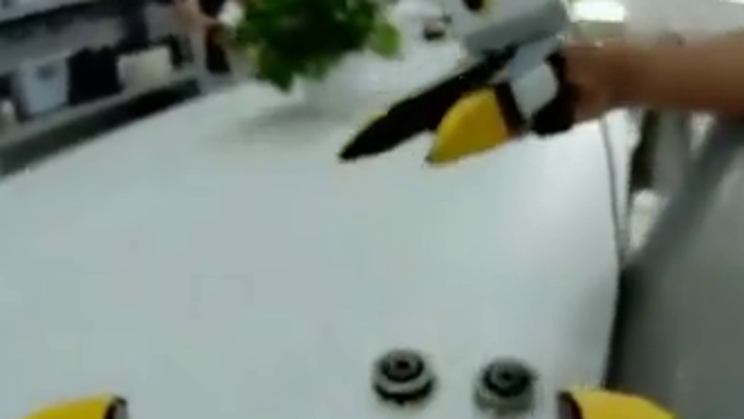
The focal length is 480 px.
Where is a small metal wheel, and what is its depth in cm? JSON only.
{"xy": [402, 377], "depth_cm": 29.2}
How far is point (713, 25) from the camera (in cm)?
353.8
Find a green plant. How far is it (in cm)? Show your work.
Position in the image: (299, 30)
Edge pixels: (240, 46), (377, 3)
Apparent span = √((377 - 240)² + (46 - 3)²) = 144 px
Physical span ≈ 29.6 cm
Depth = focal length · physical span / apparent span = 480 · 29.6 / 144 = 98.7 cm
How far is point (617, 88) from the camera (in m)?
0.307
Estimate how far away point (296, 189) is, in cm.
65.7
